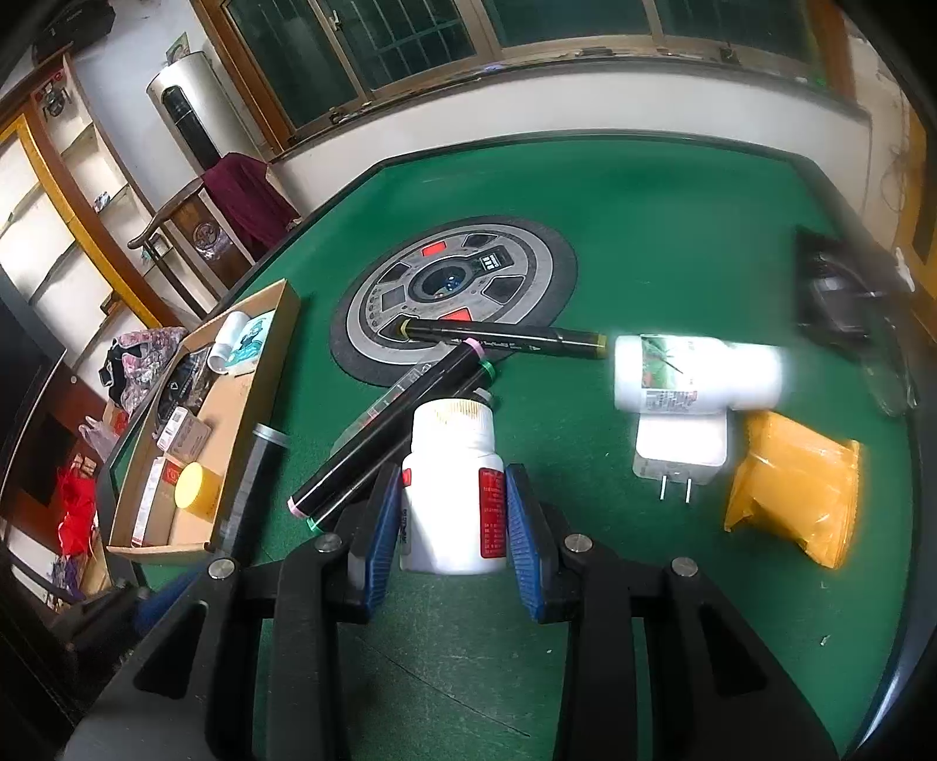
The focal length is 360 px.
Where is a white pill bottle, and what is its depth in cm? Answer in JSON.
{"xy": [451, 469], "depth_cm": 10.6}
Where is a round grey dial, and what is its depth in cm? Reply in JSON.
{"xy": [451, 281], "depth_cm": 30.2}
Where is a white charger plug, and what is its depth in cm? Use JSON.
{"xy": [683, 451], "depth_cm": 13.1}
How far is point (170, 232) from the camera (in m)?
1.283
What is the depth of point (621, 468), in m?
0.160
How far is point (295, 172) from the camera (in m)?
1.626
